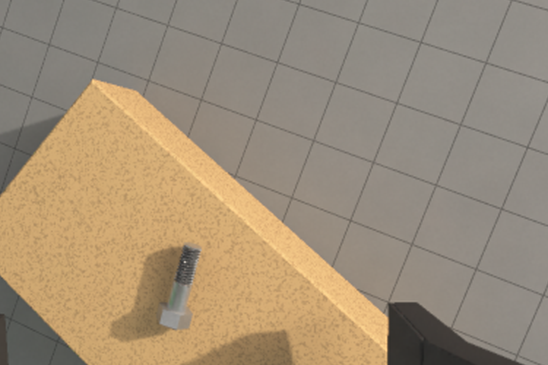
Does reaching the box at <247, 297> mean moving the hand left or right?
I'd say right.
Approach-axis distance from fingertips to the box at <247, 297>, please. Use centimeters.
3 centimeters in the pointing direction.
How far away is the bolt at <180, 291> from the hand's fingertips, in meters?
Around 0.03 meters, I'd say.
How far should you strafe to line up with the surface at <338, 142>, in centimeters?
For the surface at <338, 142>: 5 centimeters right.
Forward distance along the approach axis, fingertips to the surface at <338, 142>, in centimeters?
Something like 7 centimeters.
